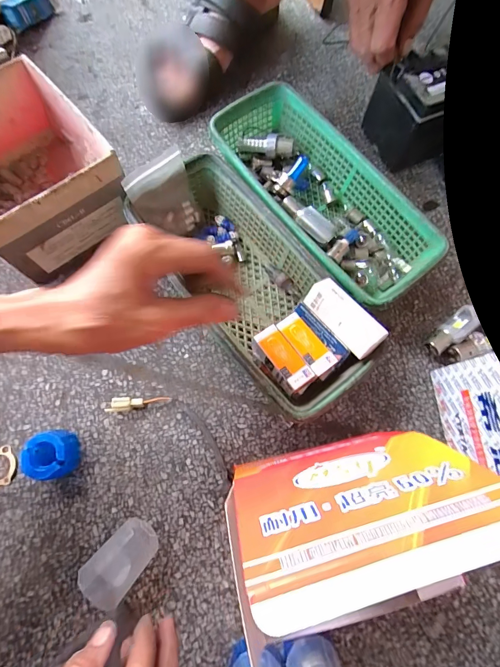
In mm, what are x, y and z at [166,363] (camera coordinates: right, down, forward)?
(-92, 33, 374)

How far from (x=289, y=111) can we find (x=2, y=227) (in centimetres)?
36.3

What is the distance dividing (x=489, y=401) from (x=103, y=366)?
0.380 metres

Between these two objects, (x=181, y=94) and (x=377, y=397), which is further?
(x=181, y=94)

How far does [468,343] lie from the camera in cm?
37.5

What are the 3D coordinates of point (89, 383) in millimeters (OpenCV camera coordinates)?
(-174, 54, 365)

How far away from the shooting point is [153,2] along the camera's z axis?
0.584 m

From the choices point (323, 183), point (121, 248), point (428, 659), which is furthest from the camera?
point (323, 183)

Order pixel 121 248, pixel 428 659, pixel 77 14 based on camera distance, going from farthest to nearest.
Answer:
1. pixel 77 14
2. pixel 428 659
3. pixel 121 248

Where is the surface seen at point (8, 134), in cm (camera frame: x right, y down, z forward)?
(-28.4, -23.4, 39.6)

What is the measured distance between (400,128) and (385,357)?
28.4 cm

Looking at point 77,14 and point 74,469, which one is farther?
point 77,14

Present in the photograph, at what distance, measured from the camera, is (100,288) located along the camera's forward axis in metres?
0.198

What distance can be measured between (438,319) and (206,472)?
1.048 ft

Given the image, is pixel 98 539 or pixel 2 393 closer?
pixel 98 539

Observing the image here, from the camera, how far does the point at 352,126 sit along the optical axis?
48.7cm

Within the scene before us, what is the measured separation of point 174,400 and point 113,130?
0.388m

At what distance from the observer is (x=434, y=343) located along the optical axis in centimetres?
37.2

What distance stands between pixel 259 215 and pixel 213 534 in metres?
0.333

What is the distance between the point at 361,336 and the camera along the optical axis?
0.309 metres

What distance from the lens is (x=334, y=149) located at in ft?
1.373

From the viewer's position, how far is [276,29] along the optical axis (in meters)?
0.558

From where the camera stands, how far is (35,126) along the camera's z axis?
40.9 centimetres
